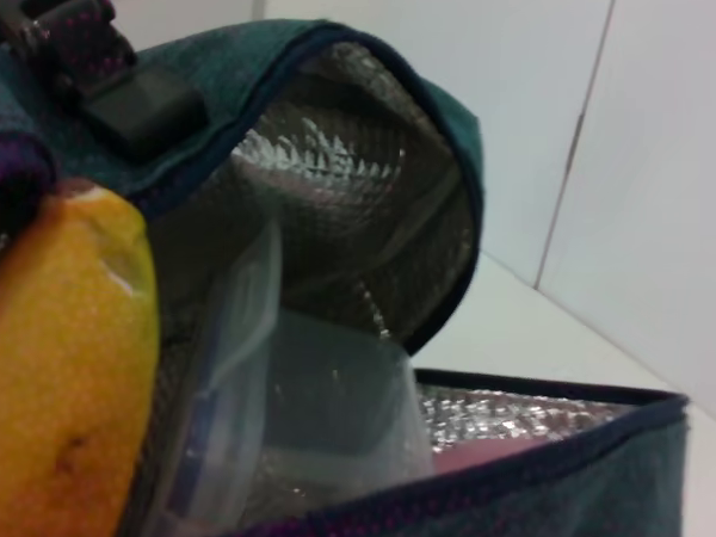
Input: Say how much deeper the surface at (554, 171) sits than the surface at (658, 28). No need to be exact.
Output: roughly 10 centimeters
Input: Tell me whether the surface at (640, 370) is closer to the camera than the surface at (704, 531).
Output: no
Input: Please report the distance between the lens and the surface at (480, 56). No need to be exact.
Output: roughly 66 centimeters
